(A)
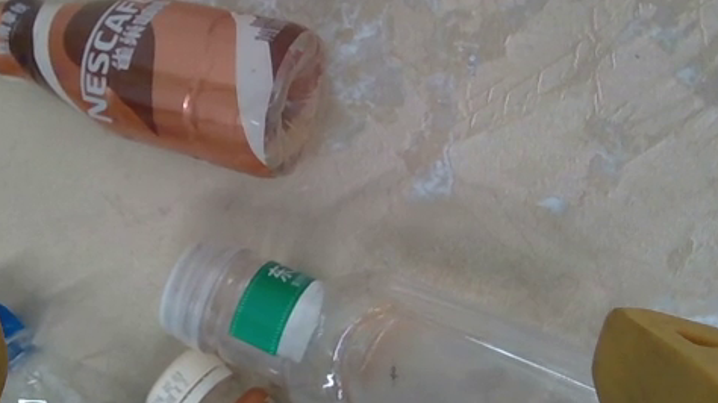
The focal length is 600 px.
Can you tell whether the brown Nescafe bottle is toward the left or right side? Left
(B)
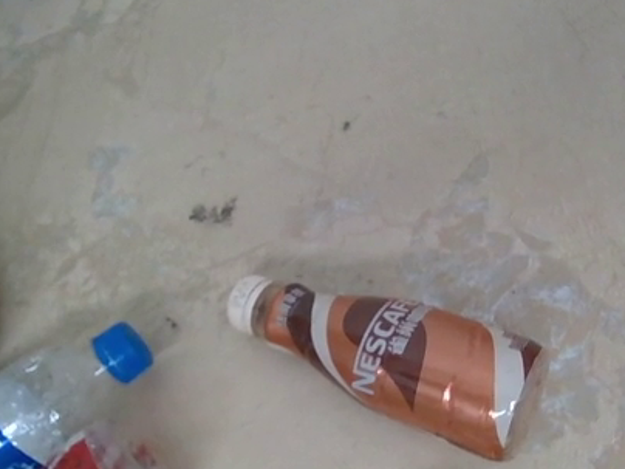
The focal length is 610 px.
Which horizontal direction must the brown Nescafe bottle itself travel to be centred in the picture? Left
